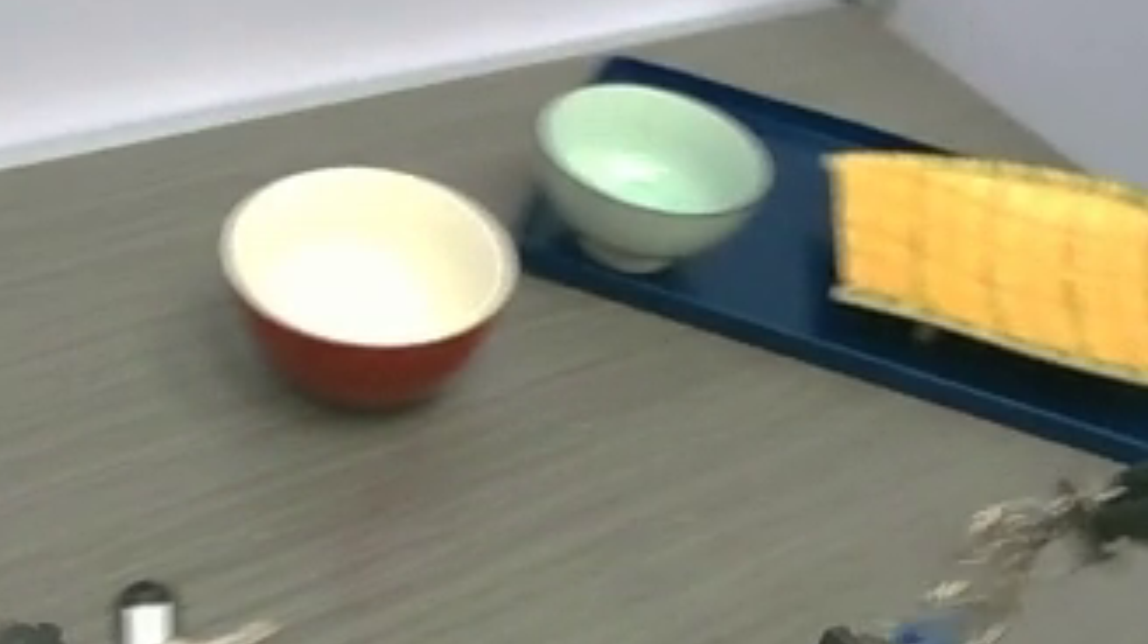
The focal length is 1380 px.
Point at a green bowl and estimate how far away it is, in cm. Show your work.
Position in the image: (652, 169)
Opposite edges: (544, 178), (771, 178)
Size in the image = 771 − 544 = 227 px
Physical size ≈ 11.0 cm
Distance from the camera = focal length × physical size / size in the image = 1380 × 11.0 / 227 = 66.9 cm
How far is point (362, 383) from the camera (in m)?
0.544
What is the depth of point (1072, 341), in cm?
67.8
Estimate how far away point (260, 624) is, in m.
0.497
